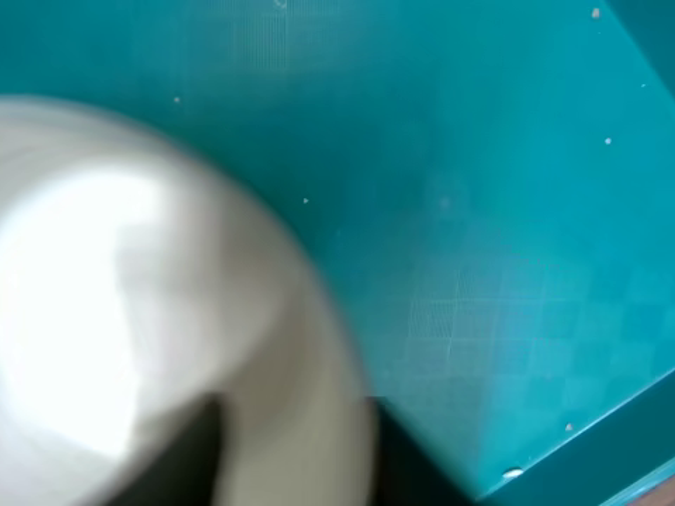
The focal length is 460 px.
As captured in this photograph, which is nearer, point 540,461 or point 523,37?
point 523,37

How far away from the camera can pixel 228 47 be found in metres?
0.114

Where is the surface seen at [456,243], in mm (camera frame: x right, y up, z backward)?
(33, 3, -133)

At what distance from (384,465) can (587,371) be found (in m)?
0.098

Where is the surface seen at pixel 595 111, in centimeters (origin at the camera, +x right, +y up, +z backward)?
(6.7, 3.7, -12.5)

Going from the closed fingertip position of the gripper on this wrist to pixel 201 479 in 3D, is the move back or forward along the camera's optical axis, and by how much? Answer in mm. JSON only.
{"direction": "back", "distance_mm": 20}

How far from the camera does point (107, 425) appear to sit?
0.401 feet

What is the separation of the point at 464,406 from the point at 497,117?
0.089m

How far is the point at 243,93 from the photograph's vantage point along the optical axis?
0.117 metres

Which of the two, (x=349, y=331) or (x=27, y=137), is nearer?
(x=27, y=137)

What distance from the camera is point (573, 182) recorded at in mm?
130

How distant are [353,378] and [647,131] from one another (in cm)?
10.5

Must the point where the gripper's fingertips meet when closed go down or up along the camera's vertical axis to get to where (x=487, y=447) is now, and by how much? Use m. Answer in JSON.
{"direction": "down", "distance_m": 0.030}

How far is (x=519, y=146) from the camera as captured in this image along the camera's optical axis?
127 mm

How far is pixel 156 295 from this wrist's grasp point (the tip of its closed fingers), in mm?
49

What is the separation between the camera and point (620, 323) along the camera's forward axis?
145mm

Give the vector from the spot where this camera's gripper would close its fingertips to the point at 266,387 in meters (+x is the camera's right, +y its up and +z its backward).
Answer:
(-0.010, -0.002, -0.027)

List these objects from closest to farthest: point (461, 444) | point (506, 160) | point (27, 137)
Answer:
point (27, 137) → point (506, 160) → point (461, 444)

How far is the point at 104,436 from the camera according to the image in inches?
4.83

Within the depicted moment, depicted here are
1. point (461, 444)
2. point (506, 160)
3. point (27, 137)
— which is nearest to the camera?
point (27, 137)

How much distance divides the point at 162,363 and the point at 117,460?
0.110 ft

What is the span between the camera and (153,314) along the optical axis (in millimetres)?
116

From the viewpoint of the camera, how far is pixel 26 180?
106 mm

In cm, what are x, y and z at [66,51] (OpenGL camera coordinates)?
(-6.9, 5.2, -11.1)

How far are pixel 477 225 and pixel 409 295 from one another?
0.028 metres

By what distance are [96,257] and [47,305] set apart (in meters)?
0.020
